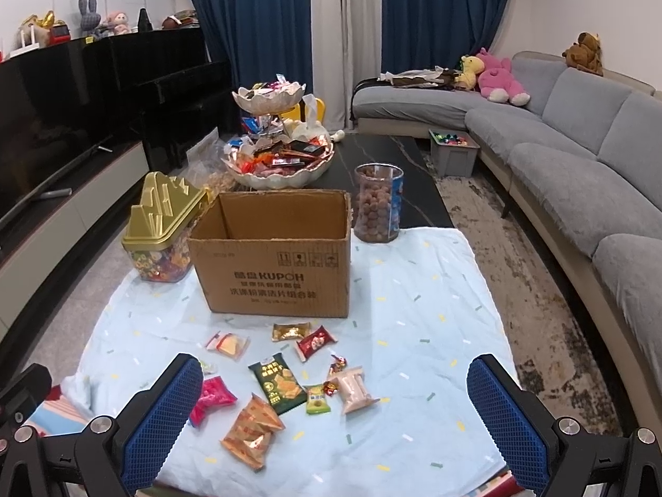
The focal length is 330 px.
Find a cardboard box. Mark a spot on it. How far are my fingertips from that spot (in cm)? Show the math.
Where the fingertips would meet: pixel (338, 348), depth ~ 12.9 cm
Cardboard box: pixel (277, 279), depth ~ 46.2 cm
Forward = object depth - fingertip depth = 46.2 - 12.9 = 33.3 cm
Right of the fingertips ~ -8.4 cm
Down from the fingertips ~ -0.7 cm
Total distance = sqrt(forward**2 + right**2 + down**2) = sqrt(33.3**2 + (-8.4)**2 + (-0.7)**2) = 34.4 cm
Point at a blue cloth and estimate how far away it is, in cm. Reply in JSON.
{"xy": [415, 334], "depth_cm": 47.9}
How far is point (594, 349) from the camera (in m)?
0.830
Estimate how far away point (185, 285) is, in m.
0.582
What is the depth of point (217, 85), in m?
2.306
